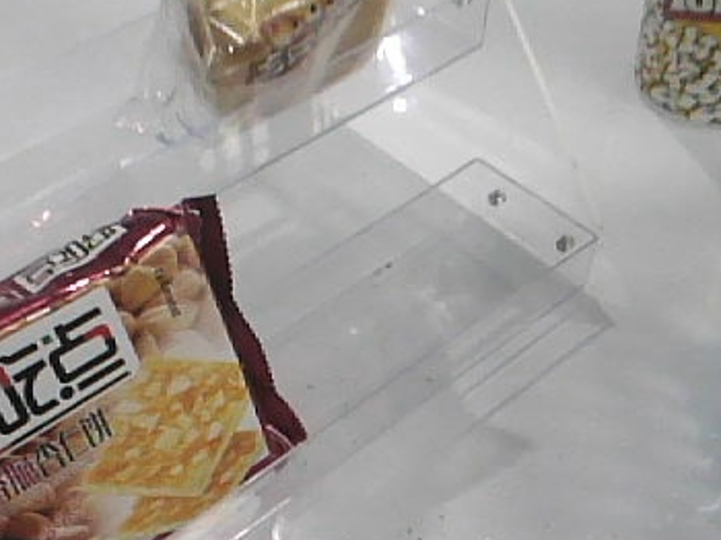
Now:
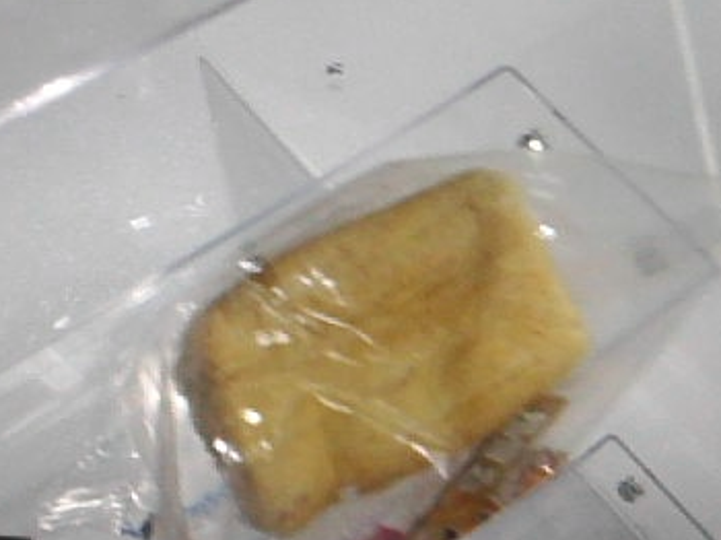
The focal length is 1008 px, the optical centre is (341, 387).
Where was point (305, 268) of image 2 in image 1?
out of view
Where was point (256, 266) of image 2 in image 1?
out of view
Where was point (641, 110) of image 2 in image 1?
[507, 23]
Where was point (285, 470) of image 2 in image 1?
out of view
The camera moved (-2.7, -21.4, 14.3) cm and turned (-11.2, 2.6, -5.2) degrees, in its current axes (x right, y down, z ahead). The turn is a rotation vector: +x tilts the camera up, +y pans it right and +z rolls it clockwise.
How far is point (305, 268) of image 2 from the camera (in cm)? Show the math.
In image 1: out of view, so can't triangulate
Depth by eye ≈ 17.4 cm
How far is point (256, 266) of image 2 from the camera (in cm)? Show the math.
In image 1: out of view, so can't triangulate
Depth by eye ≈ 17.5 cm
